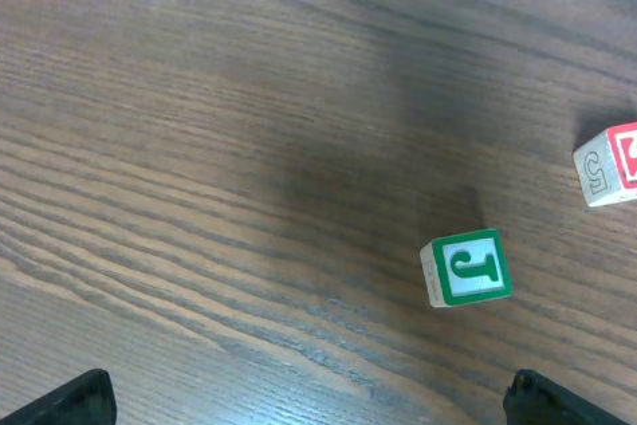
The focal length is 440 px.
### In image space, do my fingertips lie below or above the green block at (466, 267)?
below

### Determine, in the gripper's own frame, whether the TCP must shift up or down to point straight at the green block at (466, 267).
down

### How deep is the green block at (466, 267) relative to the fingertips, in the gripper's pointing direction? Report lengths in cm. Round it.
9

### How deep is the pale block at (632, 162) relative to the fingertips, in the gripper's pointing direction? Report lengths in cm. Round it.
12

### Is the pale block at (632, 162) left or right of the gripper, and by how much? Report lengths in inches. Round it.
6 to the right

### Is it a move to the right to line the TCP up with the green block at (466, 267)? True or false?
true

